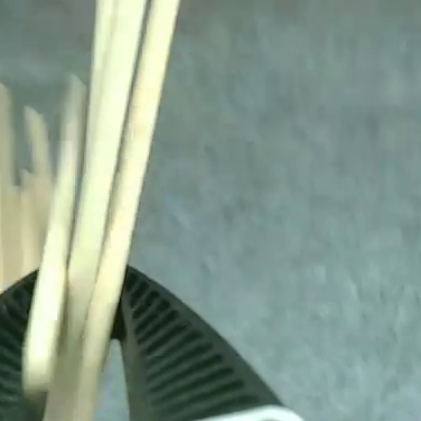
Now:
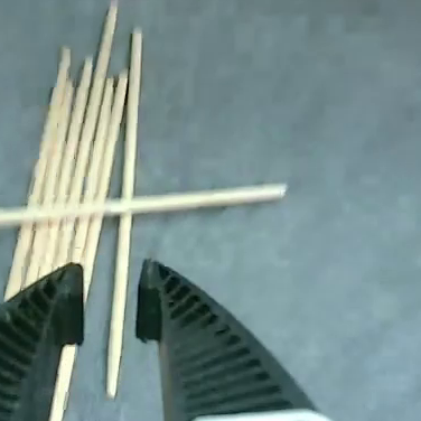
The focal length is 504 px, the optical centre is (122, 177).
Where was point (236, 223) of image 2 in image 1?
hidden
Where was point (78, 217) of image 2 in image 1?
hidden
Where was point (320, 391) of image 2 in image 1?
out of view
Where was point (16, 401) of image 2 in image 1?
on the gripper
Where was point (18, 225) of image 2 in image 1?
out of view
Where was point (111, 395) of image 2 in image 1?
out of view
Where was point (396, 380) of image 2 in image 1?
out of view
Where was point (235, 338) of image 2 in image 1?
on the gripper
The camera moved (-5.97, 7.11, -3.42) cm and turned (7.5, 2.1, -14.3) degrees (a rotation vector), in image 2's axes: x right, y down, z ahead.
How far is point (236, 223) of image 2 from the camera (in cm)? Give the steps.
In image 1: hidden, so can't triangulate
Depth ~ 25.0 cm
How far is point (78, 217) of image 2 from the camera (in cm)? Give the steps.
In image 1: hidden, so can't triangulate
Depth ~ 23.2 cm
